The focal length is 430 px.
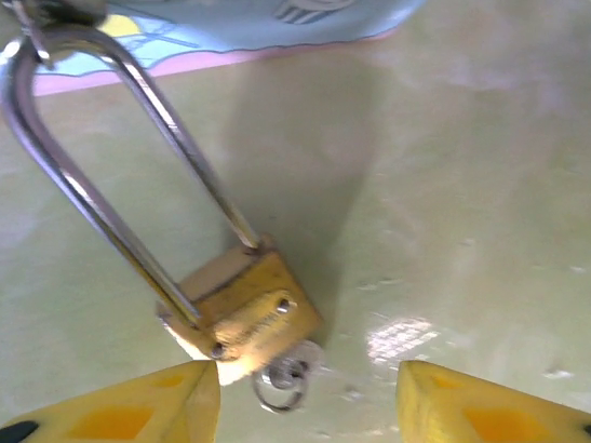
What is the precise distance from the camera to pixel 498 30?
0.123 metres

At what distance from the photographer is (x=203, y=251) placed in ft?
0.356

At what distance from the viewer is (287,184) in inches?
4.43

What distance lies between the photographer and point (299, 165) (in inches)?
4.45

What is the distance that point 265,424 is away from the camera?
0.368 ft

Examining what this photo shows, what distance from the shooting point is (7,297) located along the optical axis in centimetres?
10.0

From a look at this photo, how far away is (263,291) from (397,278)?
4.2cm

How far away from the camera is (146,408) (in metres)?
0.070

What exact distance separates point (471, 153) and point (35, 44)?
10.8cm

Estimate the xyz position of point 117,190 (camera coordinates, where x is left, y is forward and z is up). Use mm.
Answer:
(44, 105, 8)

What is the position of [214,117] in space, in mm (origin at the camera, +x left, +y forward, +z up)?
(21, 109, 27)

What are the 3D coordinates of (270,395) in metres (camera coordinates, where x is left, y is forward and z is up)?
(0.007, 0.112, -0.046)

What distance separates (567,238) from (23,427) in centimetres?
14.4

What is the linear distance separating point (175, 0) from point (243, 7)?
0.045ft

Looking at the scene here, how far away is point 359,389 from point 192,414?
0.056m

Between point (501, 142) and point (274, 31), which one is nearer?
point (274, 31)

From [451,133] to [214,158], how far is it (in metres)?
0.067

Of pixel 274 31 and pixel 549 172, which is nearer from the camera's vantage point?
pixel 274 31

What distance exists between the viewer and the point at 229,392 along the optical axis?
110 millimetres

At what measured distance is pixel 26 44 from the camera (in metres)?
0.065

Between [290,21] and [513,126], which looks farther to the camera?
[513,126]
